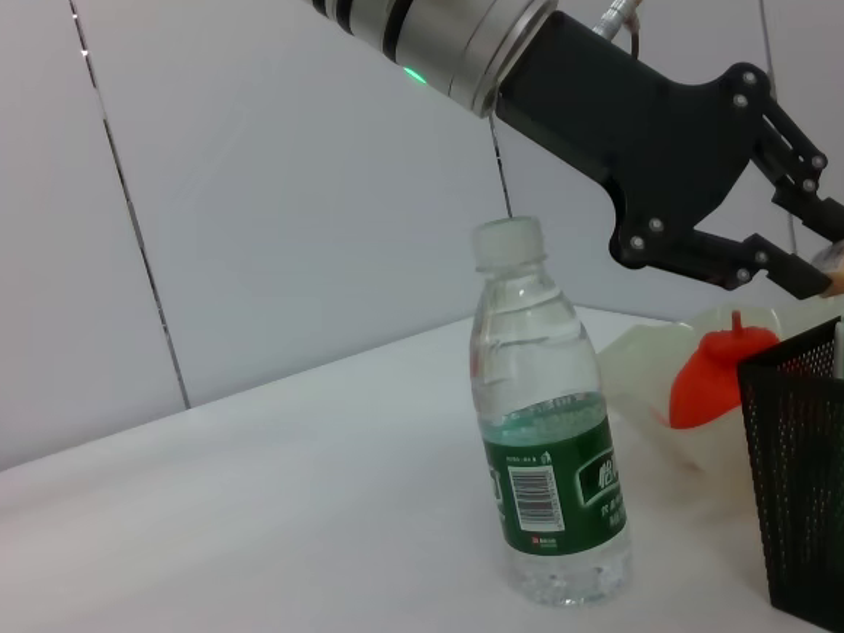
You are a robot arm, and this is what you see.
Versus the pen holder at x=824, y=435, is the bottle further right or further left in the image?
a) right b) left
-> b
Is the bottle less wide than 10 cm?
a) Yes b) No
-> a
